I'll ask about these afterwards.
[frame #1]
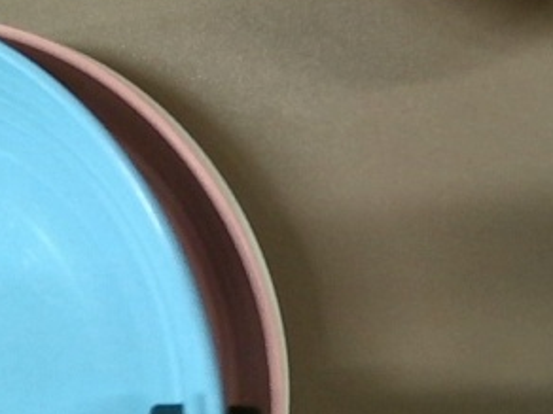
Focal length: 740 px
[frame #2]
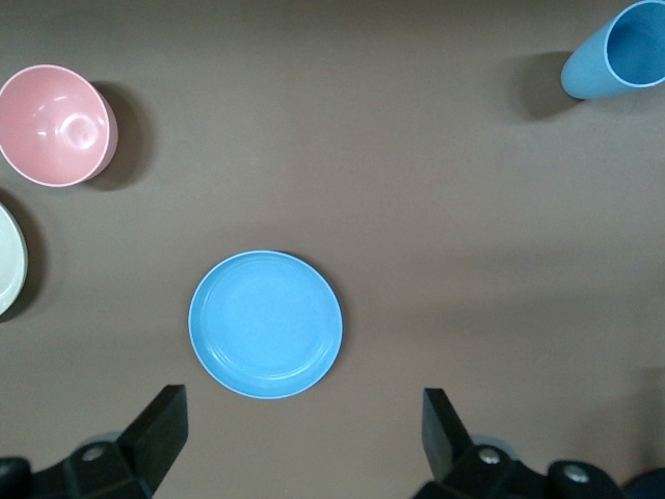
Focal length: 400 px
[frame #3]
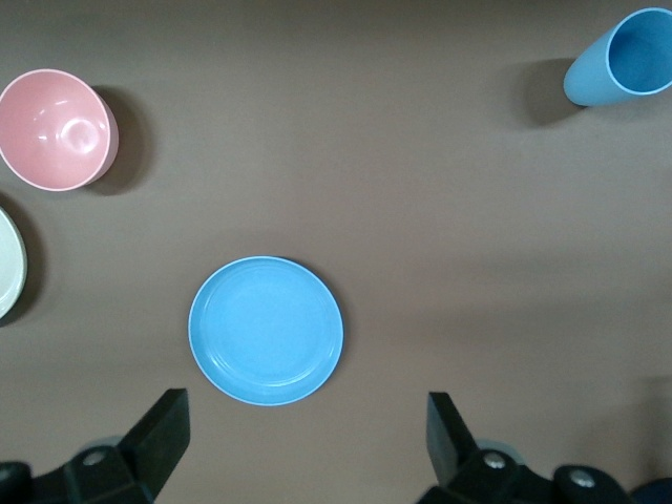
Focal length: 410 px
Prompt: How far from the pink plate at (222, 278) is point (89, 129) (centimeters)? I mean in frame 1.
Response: 5.6 centimetres

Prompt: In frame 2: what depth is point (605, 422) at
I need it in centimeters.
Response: 54.7 centimetres

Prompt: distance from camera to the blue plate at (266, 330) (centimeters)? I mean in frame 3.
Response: 53.9 centimetres

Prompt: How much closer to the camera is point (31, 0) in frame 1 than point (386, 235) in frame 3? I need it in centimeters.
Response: 29.5 centimetres

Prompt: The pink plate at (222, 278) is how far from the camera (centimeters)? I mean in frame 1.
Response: 18.2 centimetres

